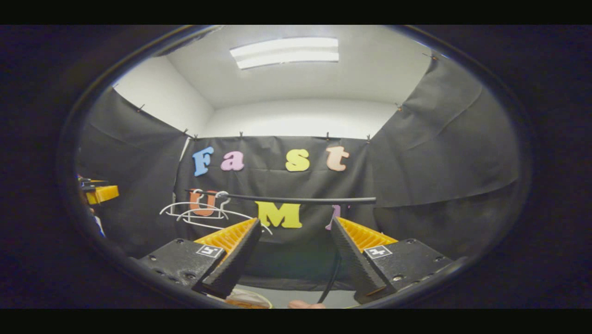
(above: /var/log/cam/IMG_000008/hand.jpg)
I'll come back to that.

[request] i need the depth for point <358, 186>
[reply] around 101.4 centimeters
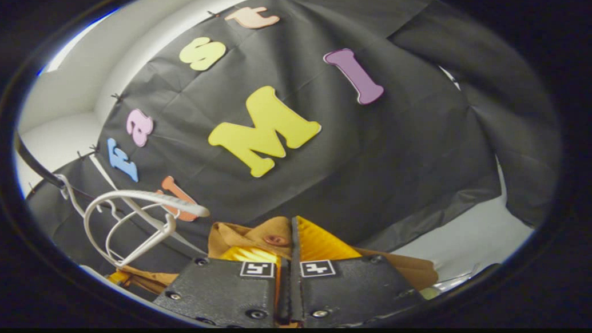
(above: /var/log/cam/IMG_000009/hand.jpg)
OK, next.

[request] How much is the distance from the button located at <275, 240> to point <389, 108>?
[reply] around 64.3 centimeters
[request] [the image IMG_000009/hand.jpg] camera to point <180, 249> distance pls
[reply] around 69.1 centimeters
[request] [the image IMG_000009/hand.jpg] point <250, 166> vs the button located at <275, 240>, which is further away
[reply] point <250, 166>
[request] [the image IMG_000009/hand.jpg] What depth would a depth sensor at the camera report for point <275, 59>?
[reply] around 46.1 centimeters
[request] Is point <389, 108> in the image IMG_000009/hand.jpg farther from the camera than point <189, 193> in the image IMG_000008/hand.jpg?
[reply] no
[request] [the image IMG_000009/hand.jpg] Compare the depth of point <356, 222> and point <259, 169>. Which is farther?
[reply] point <356, 222>
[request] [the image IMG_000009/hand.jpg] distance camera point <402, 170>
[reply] around 67.8 centimeters
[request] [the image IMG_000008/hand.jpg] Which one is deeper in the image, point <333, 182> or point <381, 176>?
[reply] point <333, 182>
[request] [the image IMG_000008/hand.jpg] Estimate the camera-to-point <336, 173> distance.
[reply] around 104.1 centimeters
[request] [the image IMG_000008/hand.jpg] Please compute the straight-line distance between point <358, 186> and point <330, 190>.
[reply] around 22.7 centimeters
